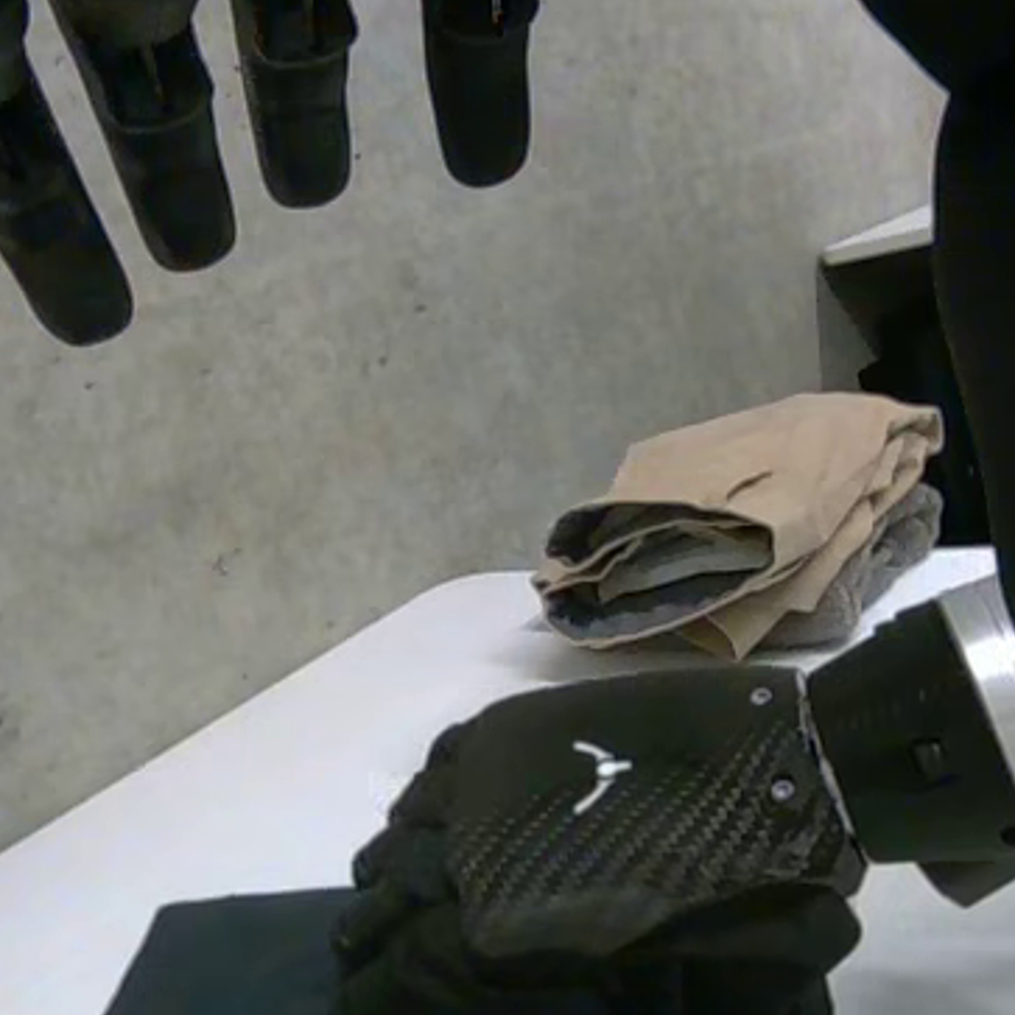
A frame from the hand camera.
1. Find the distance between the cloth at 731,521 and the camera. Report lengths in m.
approximately 0.581m
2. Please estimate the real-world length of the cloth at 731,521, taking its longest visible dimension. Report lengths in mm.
approximately 240mm
